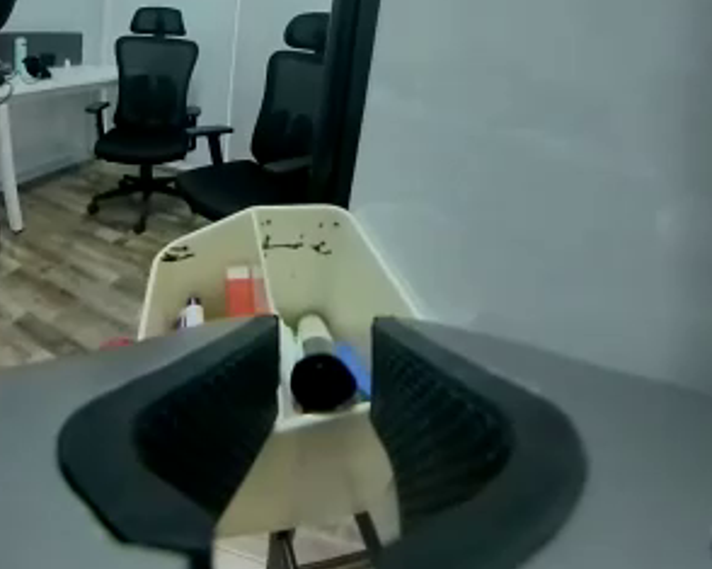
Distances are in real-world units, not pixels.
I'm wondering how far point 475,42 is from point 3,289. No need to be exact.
1903 mm
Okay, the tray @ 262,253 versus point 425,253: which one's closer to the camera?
point 425,253
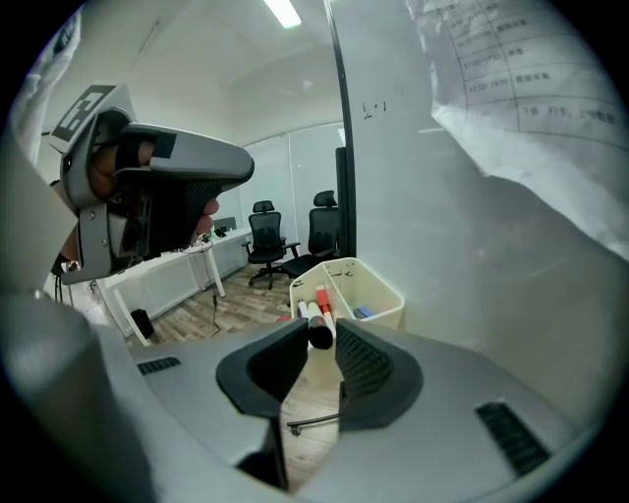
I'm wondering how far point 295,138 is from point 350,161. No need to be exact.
2515 mm
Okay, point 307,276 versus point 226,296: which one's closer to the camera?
point 307,276
